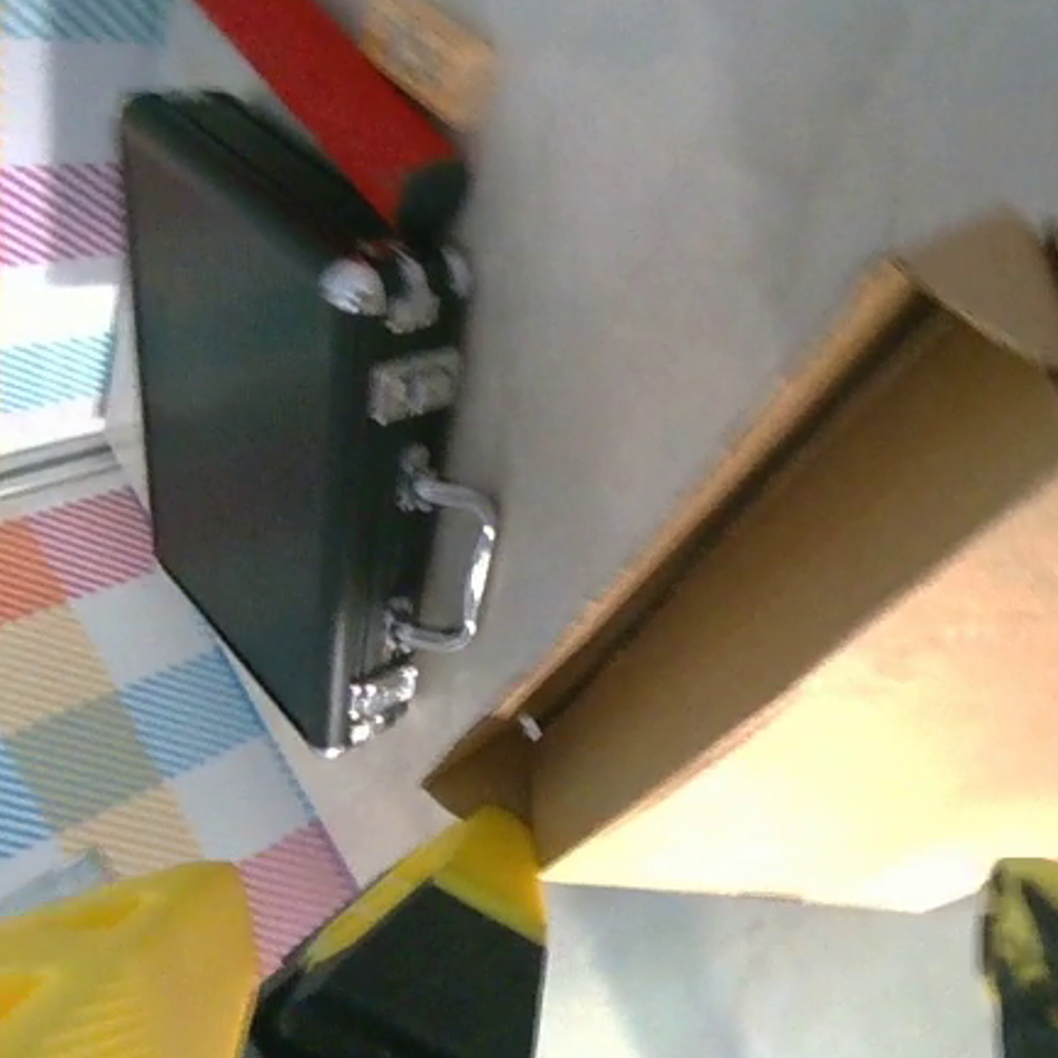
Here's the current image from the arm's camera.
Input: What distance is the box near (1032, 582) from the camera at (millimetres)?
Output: 144
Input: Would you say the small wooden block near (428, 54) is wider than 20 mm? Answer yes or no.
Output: Yes
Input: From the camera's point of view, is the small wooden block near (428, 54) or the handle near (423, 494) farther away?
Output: handle
